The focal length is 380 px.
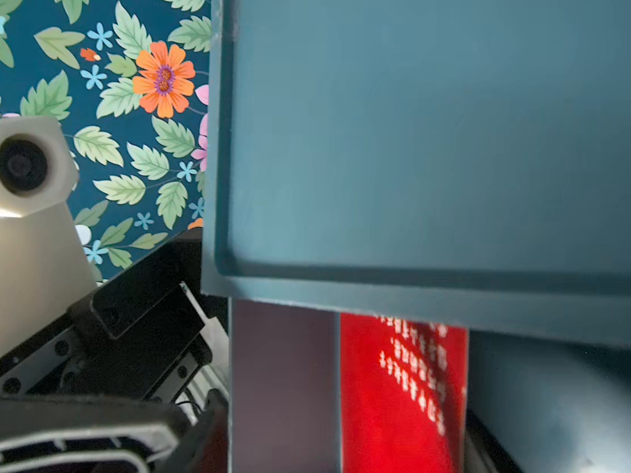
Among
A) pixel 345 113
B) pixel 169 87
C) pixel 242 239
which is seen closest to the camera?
pixel 345 113

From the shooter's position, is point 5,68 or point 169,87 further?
point 169,87

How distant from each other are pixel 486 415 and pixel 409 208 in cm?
10.0

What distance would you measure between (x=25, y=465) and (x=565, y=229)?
126 mm

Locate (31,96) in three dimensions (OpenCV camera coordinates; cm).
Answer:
(-37.7, -17.4, 50.0)

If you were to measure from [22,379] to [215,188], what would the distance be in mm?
95

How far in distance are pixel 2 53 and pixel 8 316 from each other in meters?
0.491

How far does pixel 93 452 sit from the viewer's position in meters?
0.095

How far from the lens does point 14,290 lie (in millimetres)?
142

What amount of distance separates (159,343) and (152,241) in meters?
0.534

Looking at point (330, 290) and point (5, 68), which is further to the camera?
point (5, 68)

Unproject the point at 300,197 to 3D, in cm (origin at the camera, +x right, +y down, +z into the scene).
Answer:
(-0.4, -1.0, 9.9)

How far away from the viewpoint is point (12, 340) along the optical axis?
141mm

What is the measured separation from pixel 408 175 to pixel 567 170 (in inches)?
1.08

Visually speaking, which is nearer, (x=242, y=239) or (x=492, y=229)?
(x=492, y=229)

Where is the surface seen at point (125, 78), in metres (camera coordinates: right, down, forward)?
(-0.280, -0.219, 0.557)

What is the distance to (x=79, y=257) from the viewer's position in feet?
0.546

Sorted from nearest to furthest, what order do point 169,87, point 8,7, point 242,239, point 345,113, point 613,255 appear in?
1. point 613,255
2. point 345,113
3. point 242,239
4. point 8,7
5. point 169,87

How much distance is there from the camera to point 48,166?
143 mm

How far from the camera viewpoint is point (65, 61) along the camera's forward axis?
0.506 metres

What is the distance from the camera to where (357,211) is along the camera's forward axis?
86mm

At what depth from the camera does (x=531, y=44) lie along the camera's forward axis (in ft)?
0.205

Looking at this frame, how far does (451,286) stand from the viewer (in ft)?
0.242
